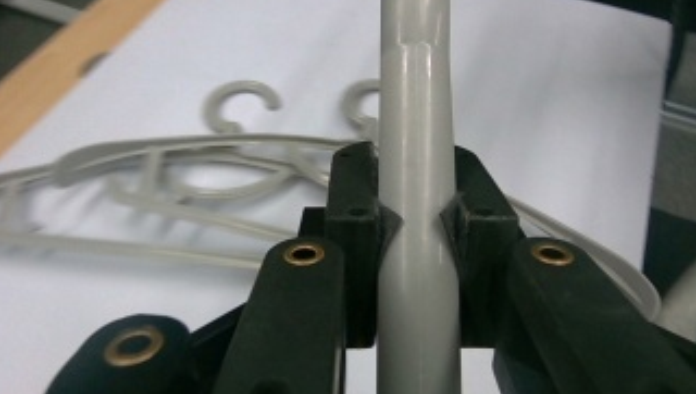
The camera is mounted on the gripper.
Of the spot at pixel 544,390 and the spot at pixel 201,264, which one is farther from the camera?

the spot at pixel 201,264

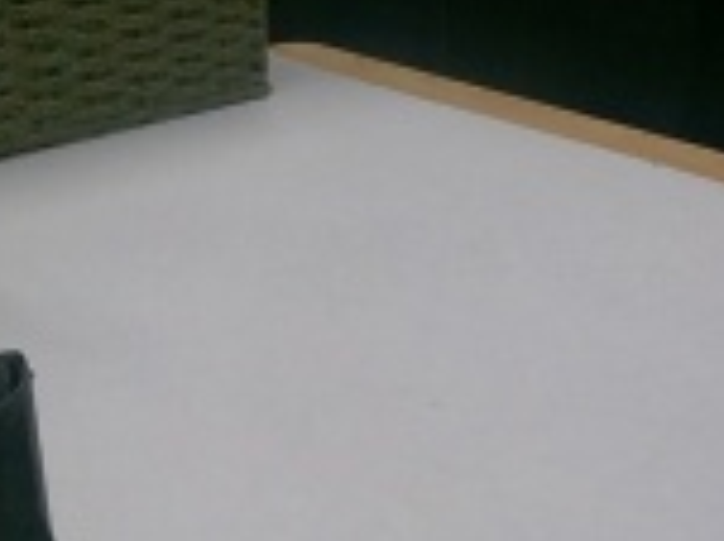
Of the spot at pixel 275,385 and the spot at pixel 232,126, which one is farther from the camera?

the spot at pixel 232,126

